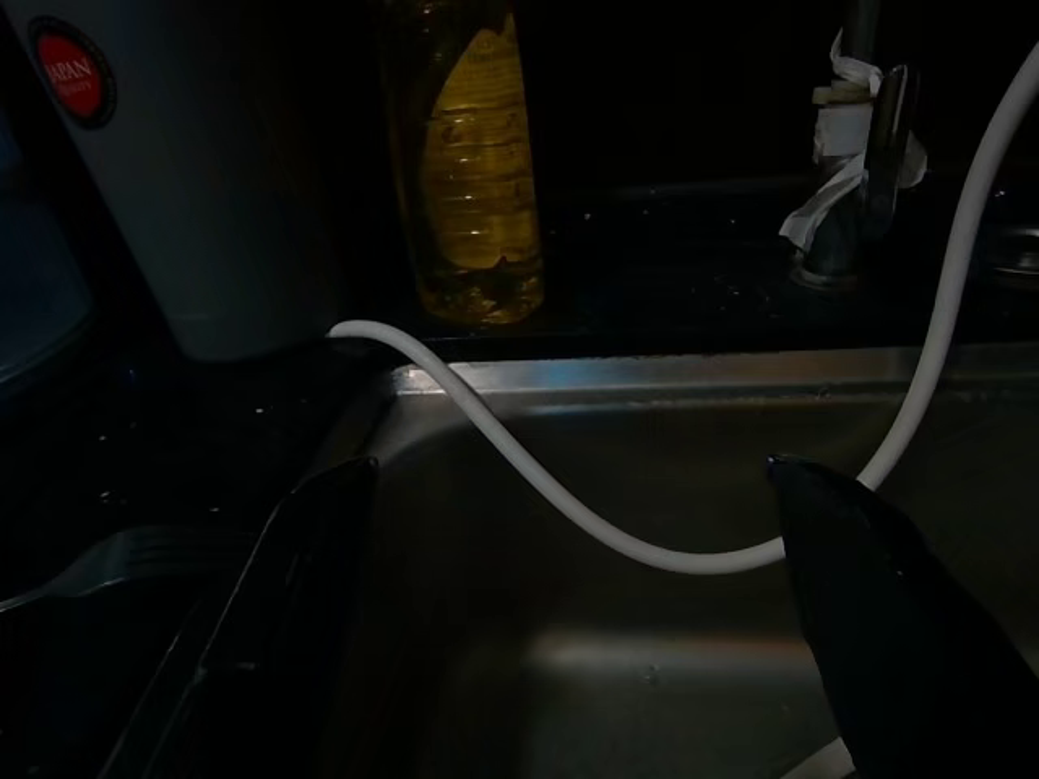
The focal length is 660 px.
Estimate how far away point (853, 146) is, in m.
0.34
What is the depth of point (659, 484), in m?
0.39
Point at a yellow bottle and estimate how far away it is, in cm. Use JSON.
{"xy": [473, 161], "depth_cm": 38.2}
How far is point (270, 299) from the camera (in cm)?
38.5
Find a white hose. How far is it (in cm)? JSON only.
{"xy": [646, 554], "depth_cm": 36.2}
